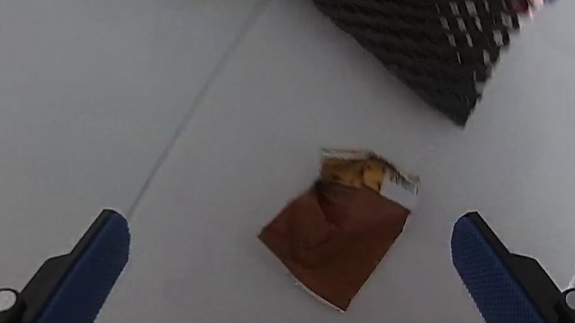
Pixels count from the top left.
### How wide should I open the fingers to get around the brown wrapper?
A: 2.6 inches
B: 1.4 inches
A

### What is the depth value of the brown wrapper?
A: 4.0 inches
B: 1.7 inches
C: 6.2 inches
D: 2.6 inches
C

